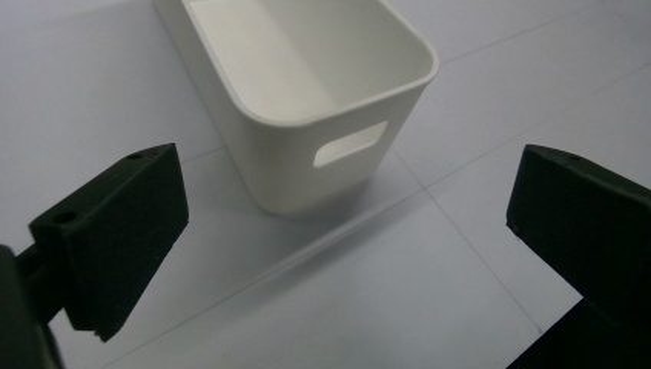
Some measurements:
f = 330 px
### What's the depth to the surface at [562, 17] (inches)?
14.2 in.

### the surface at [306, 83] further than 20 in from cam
No.

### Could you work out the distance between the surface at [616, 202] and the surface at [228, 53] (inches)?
10.7 in.

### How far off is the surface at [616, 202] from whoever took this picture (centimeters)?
6.3 cm.

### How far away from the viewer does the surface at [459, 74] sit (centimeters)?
29.5 cm.

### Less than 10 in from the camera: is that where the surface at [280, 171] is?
Yes.

